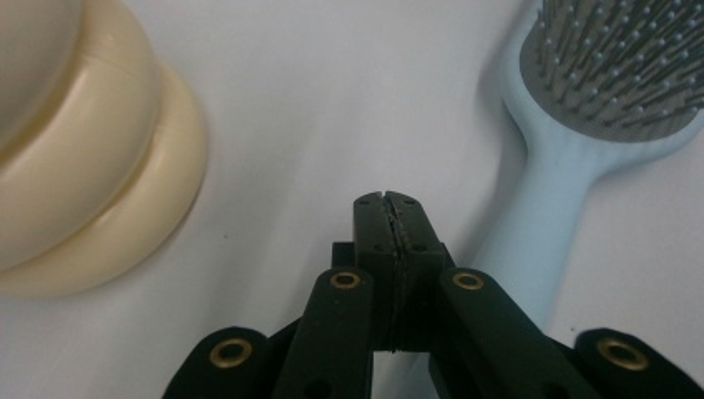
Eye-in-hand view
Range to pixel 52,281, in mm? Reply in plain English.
Maybe 115 mm.
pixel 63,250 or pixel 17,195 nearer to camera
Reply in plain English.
Pixel 17,195.
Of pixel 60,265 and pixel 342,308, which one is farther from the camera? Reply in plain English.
It would be pixel 60,265.
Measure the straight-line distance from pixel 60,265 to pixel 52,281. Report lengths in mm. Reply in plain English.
Estimated: 10 mm.
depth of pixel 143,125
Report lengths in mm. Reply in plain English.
I'd estimate 106 mm.
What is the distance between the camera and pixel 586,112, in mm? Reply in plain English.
Looks like 119 mm.
